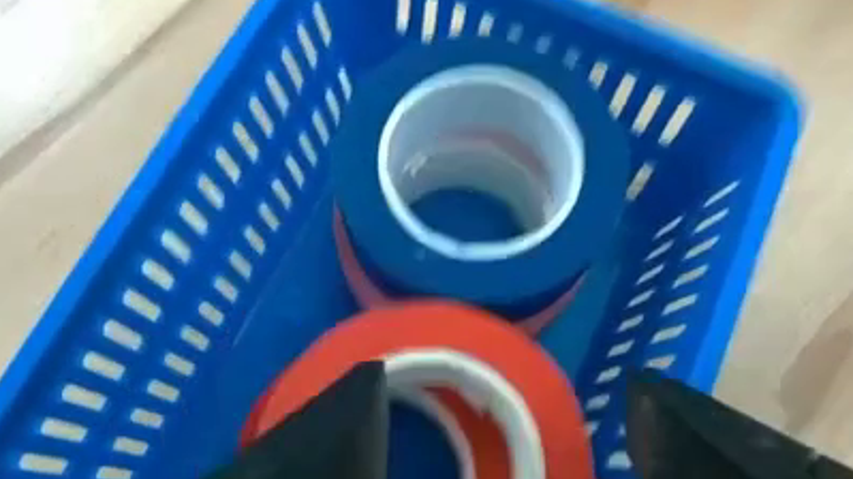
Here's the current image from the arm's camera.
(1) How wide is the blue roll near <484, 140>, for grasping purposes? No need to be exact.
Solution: About 0.07 m.
